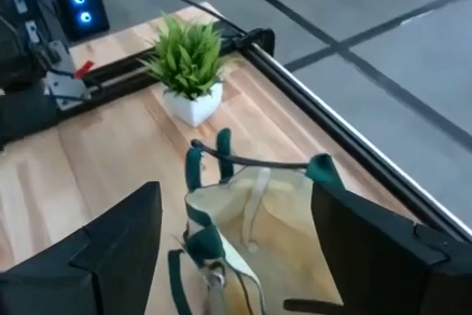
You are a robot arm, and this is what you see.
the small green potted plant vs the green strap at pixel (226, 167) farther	The small green potted plant.
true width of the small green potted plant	9.4 cm.
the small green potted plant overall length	14.5 cm.
